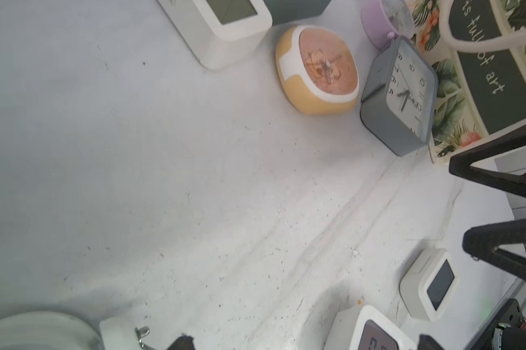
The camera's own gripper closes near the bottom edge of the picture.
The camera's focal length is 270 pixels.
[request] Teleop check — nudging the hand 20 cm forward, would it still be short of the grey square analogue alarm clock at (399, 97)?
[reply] yes
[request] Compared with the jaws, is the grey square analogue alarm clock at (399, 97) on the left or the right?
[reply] right
